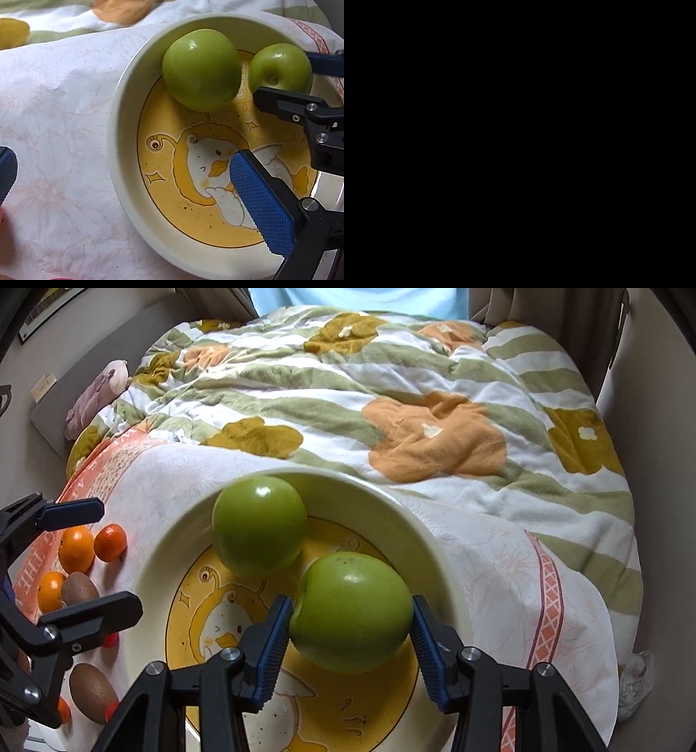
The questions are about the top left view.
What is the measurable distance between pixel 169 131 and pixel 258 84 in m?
0.074

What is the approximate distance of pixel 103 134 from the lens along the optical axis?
0.177m

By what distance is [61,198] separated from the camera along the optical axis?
0.160m

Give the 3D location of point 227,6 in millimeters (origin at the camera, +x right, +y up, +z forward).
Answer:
(121, 258, 453)

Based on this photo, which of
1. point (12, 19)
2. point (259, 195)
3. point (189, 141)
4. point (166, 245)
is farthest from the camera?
point (12, 19)

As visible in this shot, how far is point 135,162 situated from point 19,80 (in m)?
0.115

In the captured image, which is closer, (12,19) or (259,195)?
(259,195)

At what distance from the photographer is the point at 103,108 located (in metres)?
0.181

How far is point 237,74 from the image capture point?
16.3cm

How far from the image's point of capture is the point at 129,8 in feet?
1.361

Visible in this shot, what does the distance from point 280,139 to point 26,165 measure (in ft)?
0.644

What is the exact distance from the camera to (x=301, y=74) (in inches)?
6.35

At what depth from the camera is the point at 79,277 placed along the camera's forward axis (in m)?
0.150

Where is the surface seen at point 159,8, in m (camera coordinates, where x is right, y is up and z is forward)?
(-0.018, 0.250, 0.440)

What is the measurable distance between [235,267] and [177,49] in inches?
5.75

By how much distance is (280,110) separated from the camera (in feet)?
0.501

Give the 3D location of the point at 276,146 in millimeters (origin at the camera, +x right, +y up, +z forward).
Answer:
(85, -9, 196)

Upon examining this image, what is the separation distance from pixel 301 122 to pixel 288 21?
0.183 metres

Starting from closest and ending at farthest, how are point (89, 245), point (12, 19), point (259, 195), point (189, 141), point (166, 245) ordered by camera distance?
point (259, 195)
point (166, 245)
point (89, 245)
point (189, 141)
point (12, 19)

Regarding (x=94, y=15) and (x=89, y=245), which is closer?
(x=89, y=245)

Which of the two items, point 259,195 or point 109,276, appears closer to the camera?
point 259,195

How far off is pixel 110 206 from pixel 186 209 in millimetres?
51

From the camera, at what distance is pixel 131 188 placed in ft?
0.479
